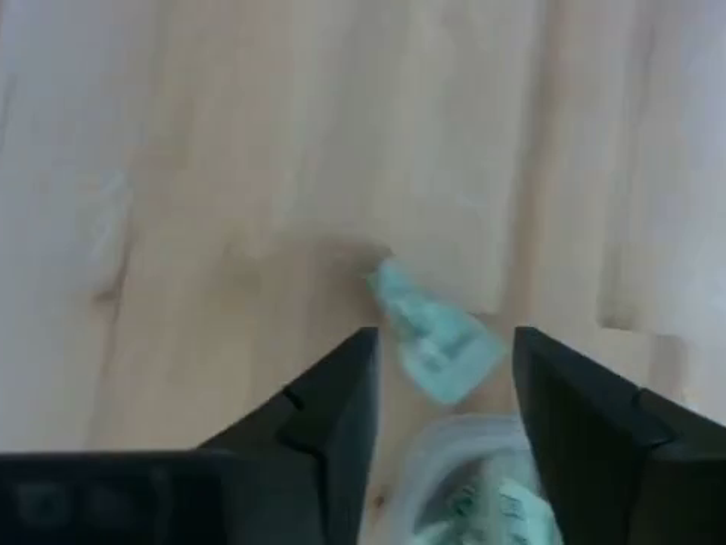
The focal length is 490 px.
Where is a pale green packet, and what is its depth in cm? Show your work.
Position in the image: (452, 350)
Endpoints: (367, 281), (480, 381)
Size in pixels = √((480 − 367)² + (381 − 281)²) = 151 px
Physical size ≈ 5.7 cm
Depth = focal length × physical size ÷ size in pixels = 490 × 5.7 ÷ 151 = 18.5 cm
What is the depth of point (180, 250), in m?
0.164
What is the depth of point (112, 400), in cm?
16.0
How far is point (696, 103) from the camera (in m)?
0.204
